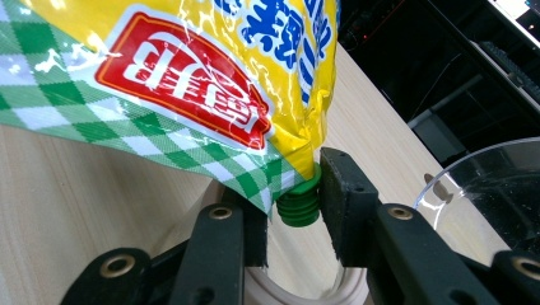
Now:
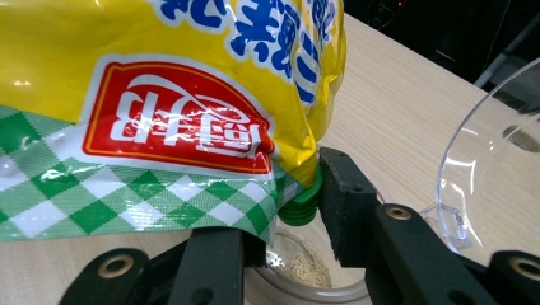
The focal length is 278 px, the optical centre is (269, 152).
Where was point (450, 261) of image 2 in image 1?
on the gripper
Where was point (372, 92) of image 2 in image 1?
[334, 110]
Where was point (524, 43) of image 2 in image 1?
[445, 107]
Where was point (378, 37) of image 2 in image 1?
[349, 61]
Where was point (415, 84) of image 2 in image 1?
[369, 114]
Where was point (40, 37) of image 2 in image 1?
out of view
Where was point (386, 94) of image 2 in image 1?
[345, 116]
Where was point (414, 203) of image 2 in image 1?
hidden
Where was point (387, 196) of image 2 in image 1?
hidden
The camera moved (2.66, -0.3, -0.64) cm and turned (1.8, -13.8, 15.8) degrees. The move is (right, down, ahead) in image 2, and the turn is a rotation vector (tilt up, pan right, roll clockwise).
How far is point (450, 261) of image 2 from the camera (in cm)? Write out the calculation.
Match in image 1: it moves with the camera, so can't triangulate
Depth: about 5.7 cm
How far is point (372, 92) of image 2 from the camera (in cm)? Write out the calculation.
Match in image 1: (334, 110)
Lens distortion: small
Without the rotation = (334, 110) rotated by (-1.8, 13.8, -15.8) degrees = (394, 89)
Shift in x = 394 - 372 = 22 px
Pixels from centre = 394 - 269 = 125 px
Depth = (focal length * move right - pixels from centre * move ahead) / shift = (278 * 2.66 - 125 * (-0.64)) / 22 = (739.48 - (-80)) / 22 = 819.48 / 22 = 37.2 cm
